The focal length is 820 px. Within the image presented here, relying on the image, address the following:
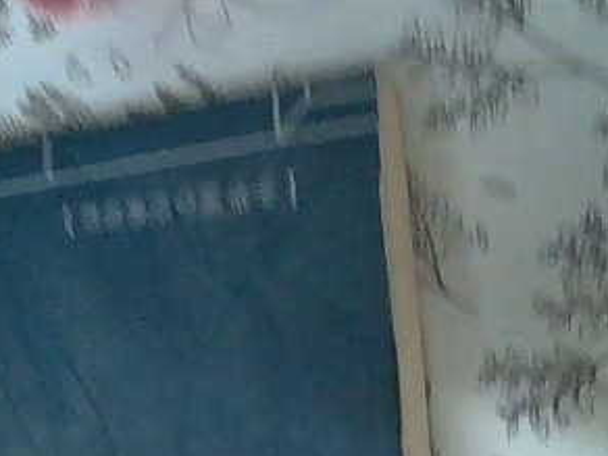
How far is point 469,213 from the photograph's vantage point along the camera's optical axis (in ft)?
0.427

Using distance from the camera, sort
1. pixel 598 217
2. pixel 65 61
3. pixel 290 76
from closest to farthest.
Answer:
pixel 598 217 < pixel 290 76 < pixel 65 61

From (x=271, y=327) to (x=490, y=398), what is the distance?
37mm

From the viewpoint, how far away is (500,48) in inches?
5.01

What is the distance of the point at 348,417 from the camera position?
12.5cm

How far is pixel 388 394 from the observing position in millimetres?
122

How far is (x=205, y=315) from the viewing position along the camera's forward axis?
0.451 ft

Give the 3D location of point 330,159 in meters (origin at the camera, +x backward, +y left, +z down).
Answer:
(-0.129, -0.004, -0.011)

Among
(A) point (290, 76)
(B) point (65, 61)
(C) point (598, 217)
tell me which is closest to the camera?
(C) point (598, 217)

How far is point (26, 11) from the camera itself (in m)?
0.167

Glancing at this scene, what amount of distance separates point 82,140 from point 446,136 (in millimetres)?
67

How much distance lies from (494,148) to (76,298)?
8.0cm

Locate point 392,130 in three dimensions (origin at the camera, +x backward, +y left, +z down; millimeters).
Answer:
(-130, -14, -15)

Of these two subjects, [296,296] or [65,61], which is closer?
[296,296]

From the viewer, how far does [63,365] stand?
0.496ft

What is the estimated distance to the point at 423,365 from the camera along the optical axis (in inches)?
5.20

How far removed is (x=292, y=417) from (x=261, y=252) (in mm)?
27

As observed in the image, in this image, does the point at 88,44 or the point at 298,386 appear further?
the point at 88,44

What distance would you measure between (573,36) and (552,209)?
2.5cm

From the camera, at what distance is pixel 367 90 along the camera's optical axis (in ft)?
0.419

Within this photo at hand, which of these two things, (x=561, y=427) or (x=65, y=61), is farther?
(x=65, y=61)

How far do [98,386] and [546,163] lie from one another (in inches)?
3.42

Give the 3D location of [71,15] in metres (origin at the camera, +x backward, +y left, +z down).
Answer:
(-0.155, 0.044, -0.040)
